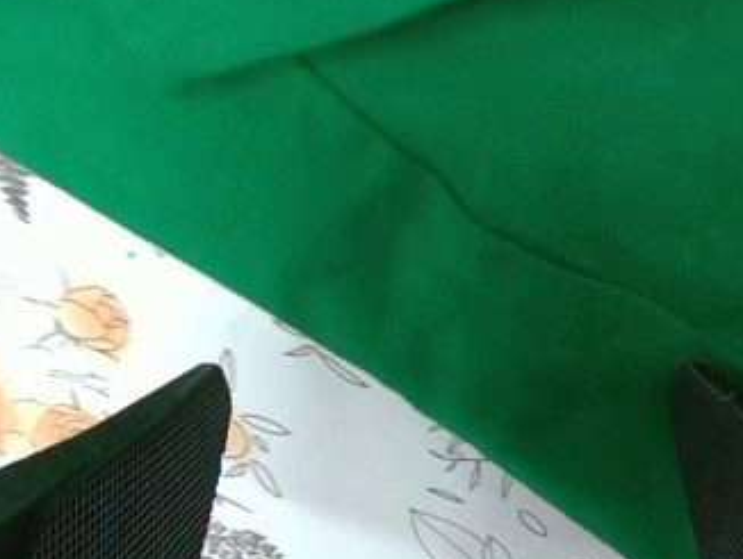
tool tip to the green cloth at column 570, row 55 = 5.7cm.
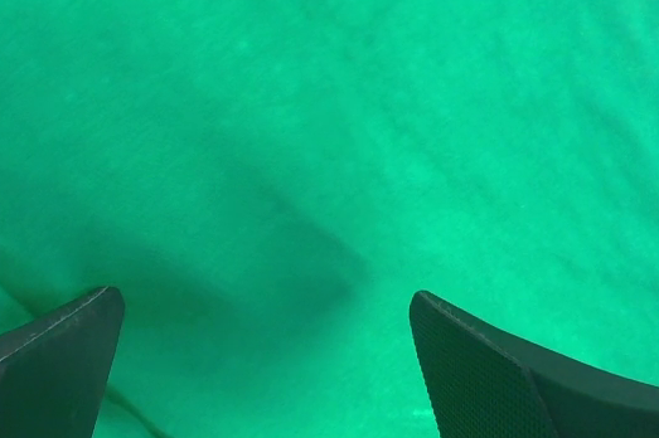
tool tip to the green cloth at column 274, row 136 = 5.0cm.
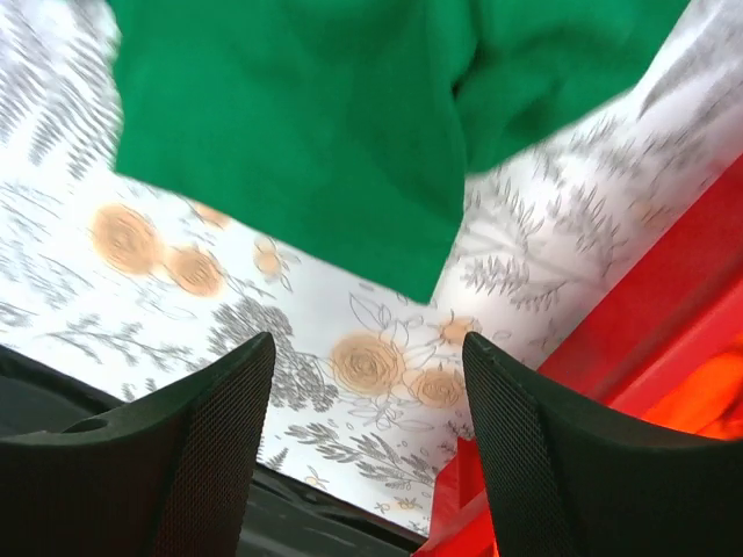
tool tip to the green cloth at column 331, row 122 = 10.3cm.
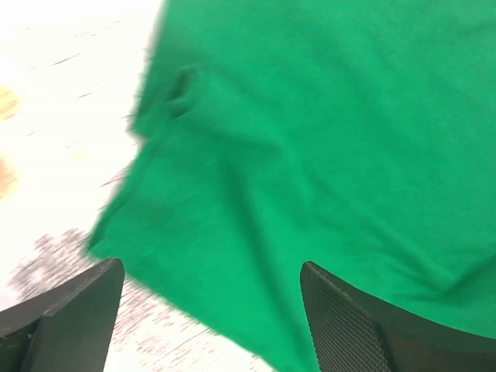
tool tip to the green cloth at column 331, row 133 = 13.8cm.
